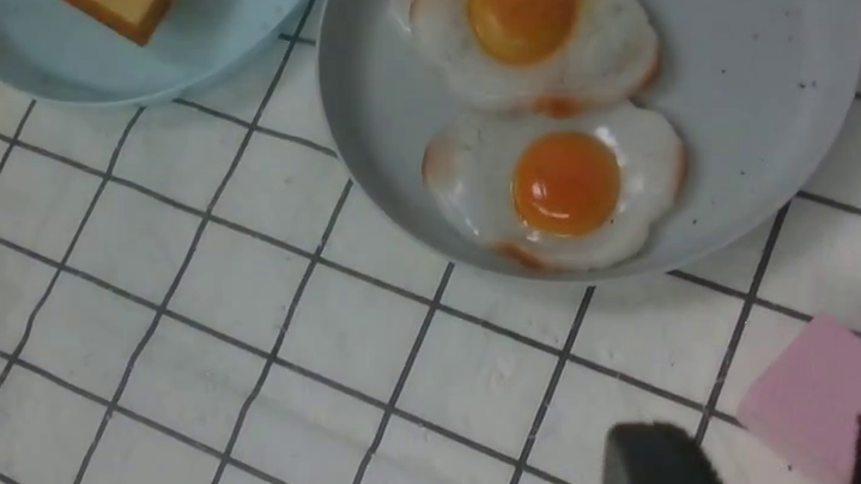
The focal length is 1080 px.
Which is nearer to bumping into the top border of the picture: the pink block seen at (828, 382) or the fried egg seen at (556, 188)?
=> the fried egg
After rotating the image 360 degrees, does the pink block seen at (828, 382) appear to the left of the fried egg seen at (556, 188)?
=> no
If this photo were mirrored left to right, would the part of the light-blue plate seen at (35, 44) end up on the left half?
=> no
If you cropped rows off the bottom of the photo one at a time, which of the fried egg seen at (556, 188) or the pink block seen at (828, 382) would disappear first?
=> the pink block
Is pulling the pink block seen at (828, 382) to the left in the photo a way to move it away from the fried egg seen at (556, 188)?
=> no
